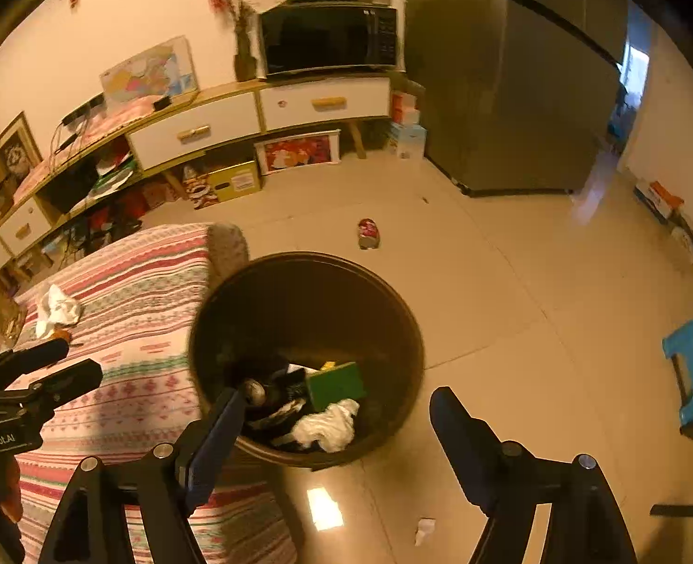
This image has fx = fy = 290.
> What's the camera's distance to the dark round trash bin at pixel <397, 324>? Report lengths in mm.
345 millimeters
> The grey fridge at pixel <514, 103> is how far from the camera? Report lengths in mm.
684 millimeters
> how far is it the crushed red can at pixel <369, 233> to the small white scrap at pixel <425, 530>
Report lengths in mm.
708 millimeters
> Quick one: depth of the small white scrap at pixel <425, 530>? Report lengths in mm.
354 millimeters
